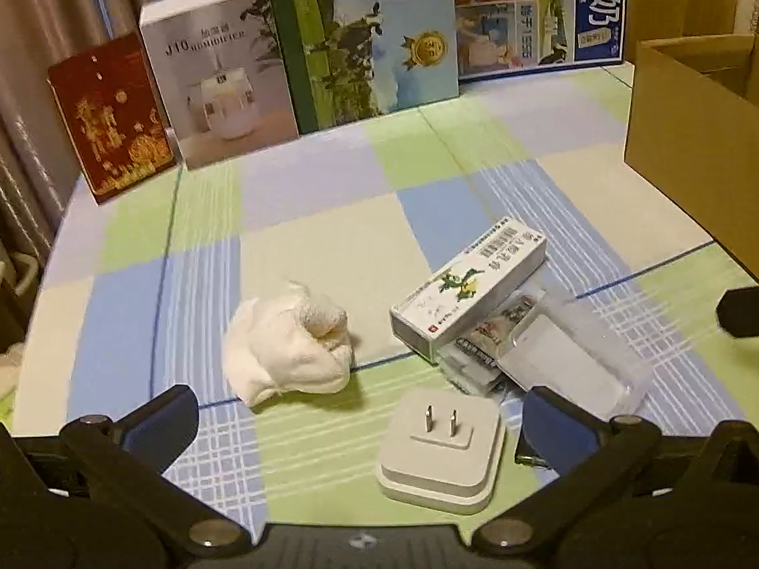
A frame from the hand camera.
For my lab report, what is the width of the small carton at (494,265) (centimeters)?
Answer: 4.5 centimeters.
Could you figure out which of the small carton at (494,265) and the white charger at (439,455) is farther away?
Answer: The small carton.
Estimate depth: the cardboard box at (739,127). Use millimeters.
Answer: 282 millimeters.
